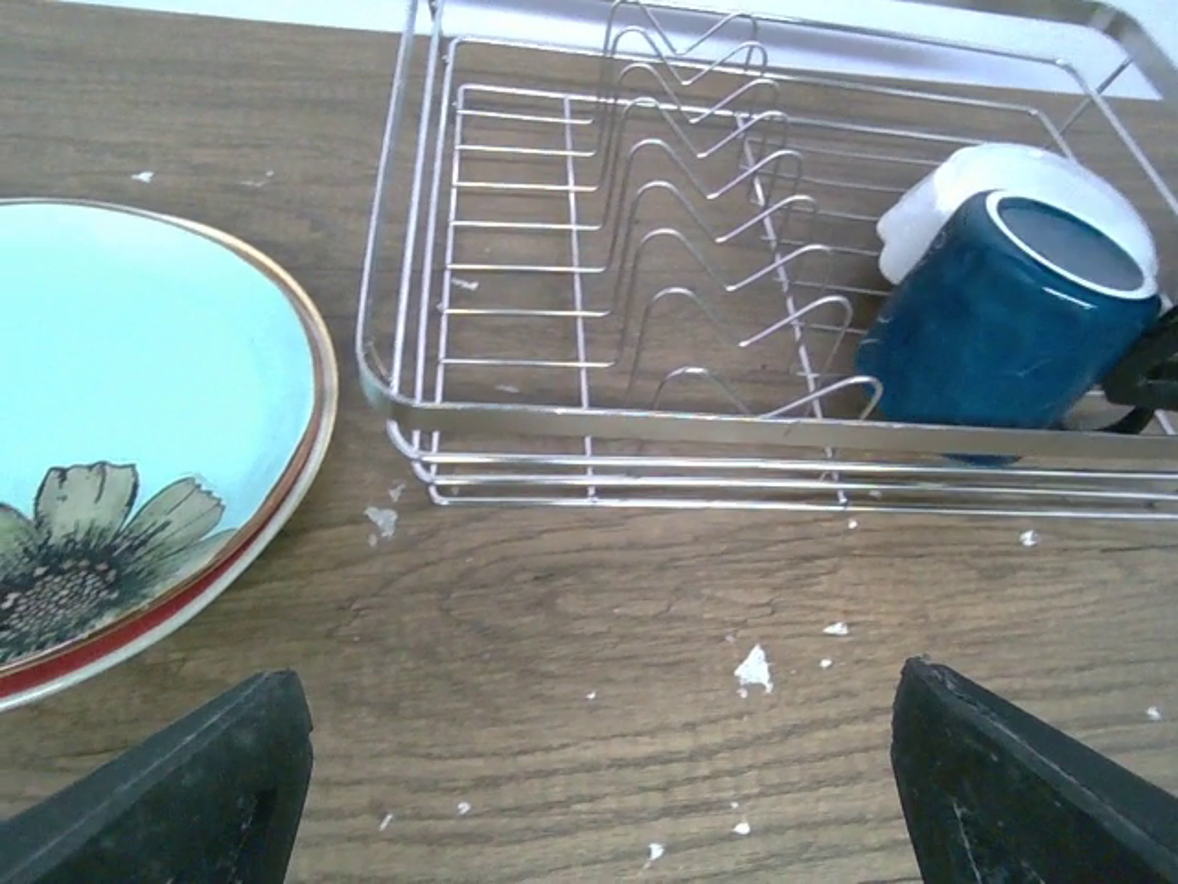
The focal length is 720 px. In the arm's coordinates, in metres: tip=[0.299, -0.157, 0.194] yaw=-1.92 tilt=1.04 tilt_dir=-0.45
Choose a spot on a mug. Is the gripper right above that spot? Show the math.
Mug: at (1020, 304)
Spot straight below the gripper: (518, 846)
Offset right in the picture ≈ 0.168 m
Offset up in the picture ≈ 0.165 m
Picture right, in the arm's axes = (cos(yaw), sin(yaw)) = (cos(-1.92), sin(-1.92)) = (-0.342, -0.940)
Picture up, in the arm's axes = (-sin(yaw), cos(yaw)) = (0.940, -0.342)
Move = offset right · picture right + offset up · picture up = 0.168 · (-0.342, -0.940) + 0.165 · (0.940, -0.342) = (0.098, -0.214) m
New position = tip + move = (0.299, -0.157) + (0.098, -0.214) = (0.397, -0.371) m
Length of the move = √(0.098² + (-0.214)²) = 0.235 m
Lined up (within 0.02 m)? 0.235 ≥ 0.02, so no
